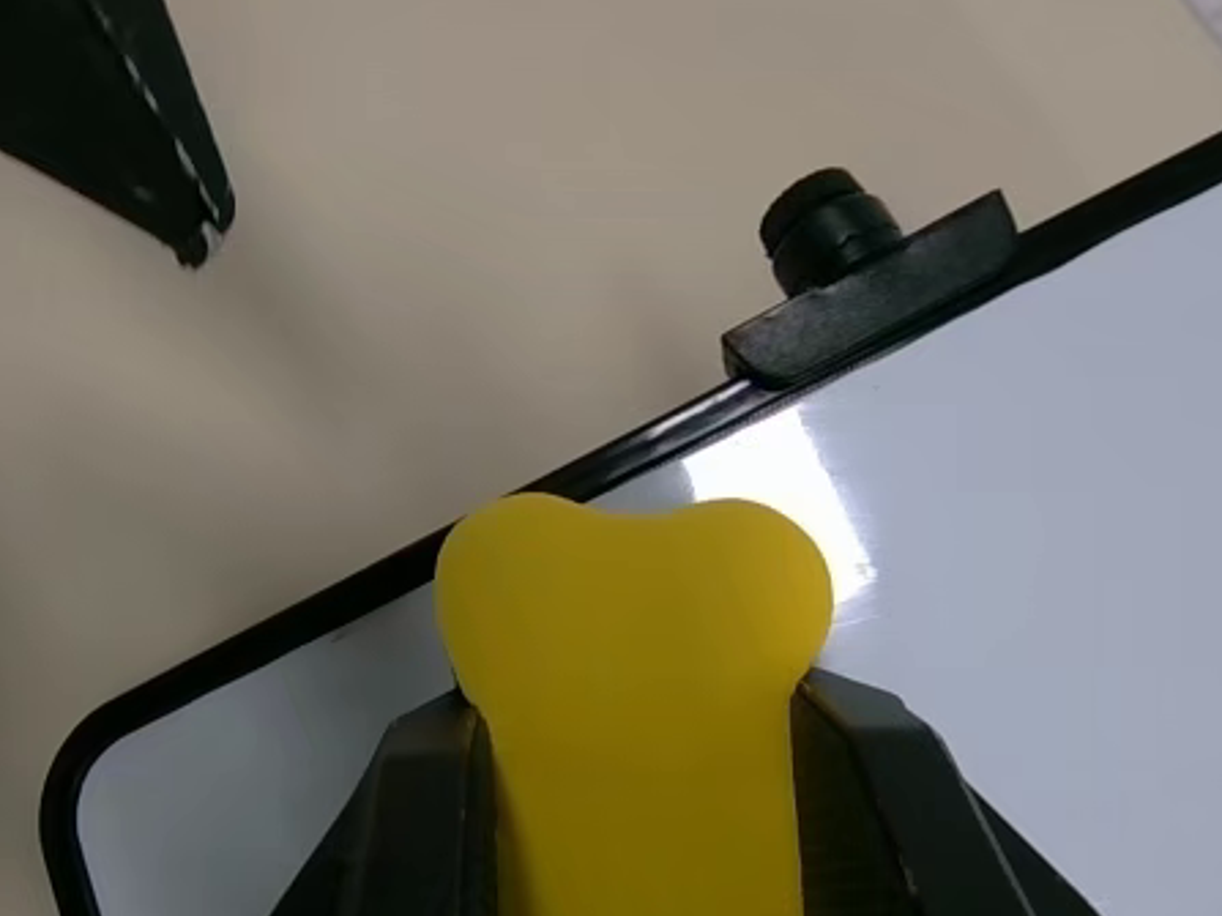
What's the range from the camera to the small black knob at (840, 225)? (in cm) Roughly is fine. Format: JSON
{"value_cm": 11}

